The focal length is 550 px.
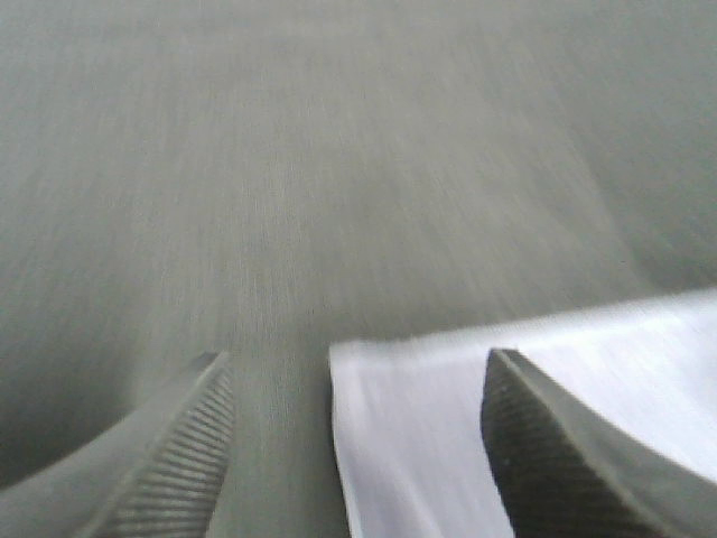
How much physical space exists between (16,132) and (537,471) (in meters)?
0.44

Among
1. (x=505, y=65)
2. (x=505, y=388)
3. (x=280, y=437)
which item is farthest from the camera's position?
(x=505, y=65)

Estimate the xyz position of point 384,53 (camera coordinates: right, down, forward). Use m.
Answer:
(0.023, -0.154, 0.447)

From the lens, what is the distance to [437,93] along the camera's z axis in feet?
1.40

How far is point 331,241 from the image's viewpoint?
0.36 metres

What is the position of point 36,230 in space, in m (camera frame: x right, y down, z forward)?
(-0.211, -0.009, 0.367)

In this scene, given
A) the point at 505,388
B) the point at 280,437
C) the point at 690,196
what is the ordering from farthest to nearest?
the point at 690,196 → the point at 280,437 → the point at 505,388

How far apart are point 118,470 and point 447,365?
269mm

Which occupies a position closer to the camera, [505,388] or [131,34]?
[505,388]

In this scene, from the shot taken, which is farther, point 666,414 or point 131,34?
point 131,34

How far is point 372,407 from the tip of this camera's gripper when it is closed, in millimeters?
204

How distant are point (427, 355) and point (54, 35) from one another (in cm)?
39.6

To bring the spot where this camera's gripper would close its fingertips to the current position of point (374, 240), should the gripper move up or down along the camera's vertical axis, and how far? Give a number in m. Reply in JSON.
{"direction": "up", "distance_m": 0.034}

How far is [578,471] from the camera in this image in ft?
0.25

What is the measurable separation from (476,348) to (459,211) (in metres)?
0.10

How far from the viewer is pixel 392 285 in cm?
35.0

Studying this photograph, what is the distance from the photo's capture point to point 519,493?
0.10 metres

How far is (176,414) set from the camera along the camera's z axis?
0.292 feet

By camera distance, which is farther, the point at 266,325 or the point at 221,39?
the point at 221,39

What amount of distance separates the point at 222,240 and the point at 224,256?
0.01 metres

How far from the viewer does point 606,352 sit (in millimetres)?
326

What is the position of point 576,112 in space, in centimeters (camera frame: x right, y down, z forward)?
(16.3, -9.8, 41.3)

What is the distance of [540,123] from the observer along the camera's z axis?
40.8cm

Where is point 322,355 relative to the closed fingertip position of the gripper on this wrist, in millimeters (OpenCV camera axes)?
(-20, 35, 209)

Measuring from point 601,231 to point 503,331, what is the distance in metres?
0.10

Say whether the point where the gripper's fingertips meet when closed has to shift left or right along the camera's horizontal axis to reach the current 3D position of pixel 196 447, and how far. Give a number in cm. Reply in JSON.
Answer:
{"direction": "left", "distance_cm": 2.7}

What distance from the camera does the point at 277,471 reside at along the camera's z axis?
0.984 feet
